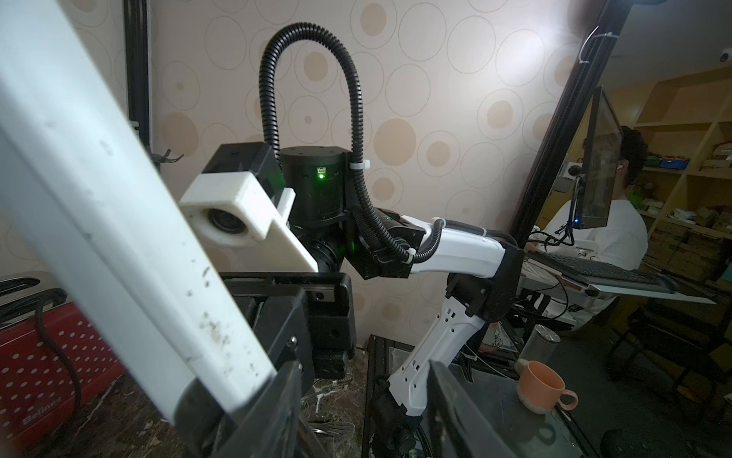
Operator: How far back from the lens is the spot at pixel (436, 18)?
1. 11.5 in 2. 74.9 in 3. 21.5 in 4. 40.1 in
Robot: 3
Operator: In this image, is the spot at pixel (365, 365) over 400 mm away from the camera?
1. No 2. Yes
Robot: 2
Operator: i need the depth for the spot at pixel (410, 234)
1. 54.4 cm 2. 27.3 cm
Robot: 2
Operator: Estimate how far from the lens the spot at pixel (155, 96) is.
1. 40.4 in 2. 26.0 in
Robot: 2
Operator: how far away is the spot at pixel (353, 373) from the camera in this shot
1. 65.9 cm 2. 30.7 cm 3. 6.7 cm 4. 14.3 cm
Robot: 1
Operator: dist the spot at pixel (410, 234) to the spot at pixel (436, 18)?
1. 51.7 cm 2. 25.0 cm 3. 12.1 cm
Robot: 1
